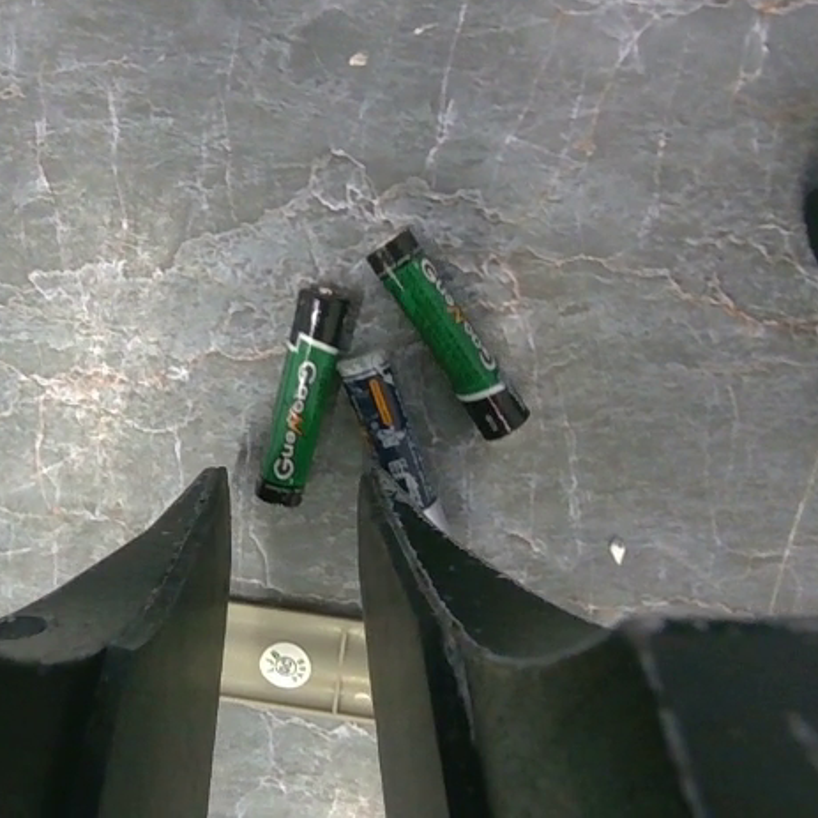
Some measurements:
How much does the wrist need to advance for the fingertips to be even with the blue battery seen at (364, 371)? 1.2 cm.
By how much, and which way, is the blue battery seen at (364, 371) off to the side of the gripper? Right by 1.3 cm.
Is the gripper lined up with the green battery seen at (401, 265) to within 5 cm? Reply YES or NO. YES.
From the tips of the fingers, how far forward along the approach axis is the green battery seen at (401, 265)? 2.5 cm.
